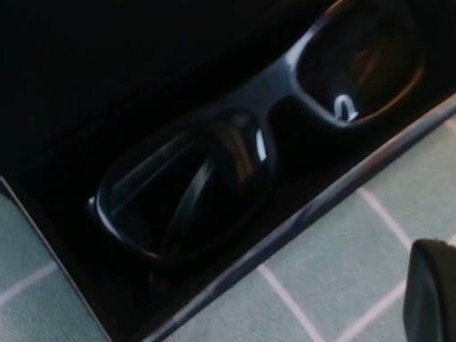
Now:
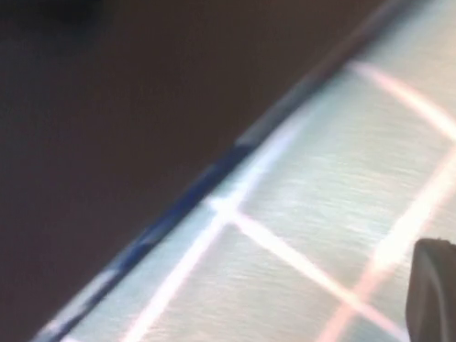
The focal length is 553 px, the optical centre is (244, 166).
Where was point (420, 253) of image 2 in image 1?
on the gripper
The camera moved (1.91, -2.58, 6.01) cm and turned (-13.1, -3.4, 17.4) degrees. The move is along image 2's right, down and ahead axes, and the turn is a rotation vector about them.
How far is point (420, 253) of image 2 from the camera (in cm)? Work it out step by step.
In image 1: it moves with the camera, so can't triangulate
Estimated depth ≈ 10.9 cm
